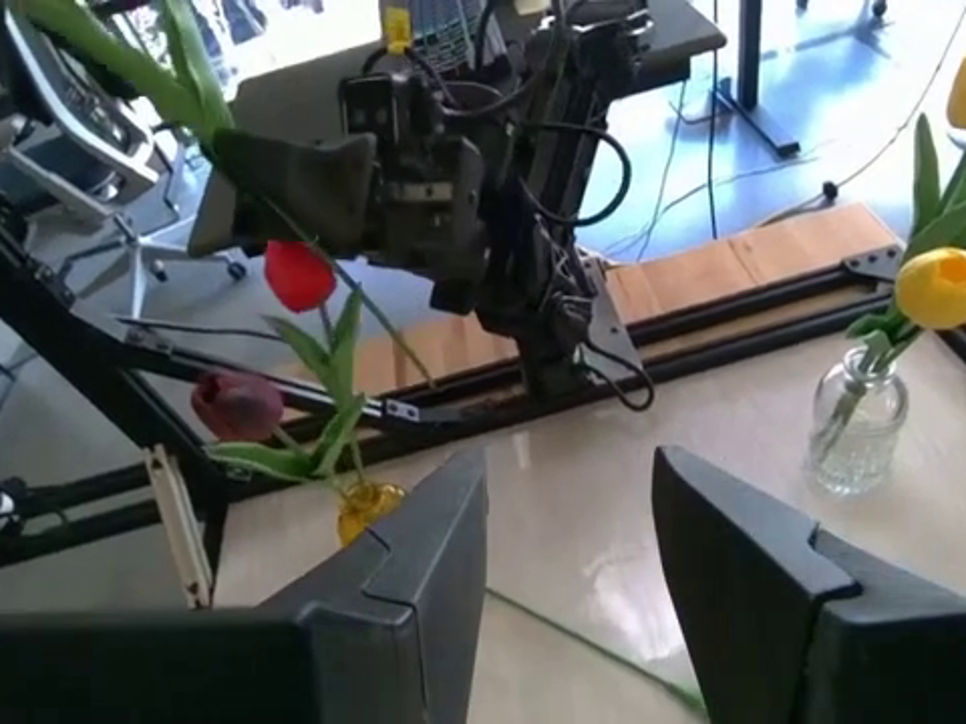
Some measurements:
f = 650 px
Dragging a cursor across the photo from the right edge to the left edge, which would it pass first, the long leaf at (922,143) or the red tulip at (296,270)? The long leaf.
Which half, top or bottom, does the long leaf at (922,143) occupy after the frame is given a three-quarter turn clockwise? Top.
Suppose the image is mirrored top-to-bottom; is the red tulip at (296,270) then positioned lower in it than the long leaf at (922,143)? No.
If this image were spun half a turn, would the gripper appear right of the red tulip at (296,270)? No.
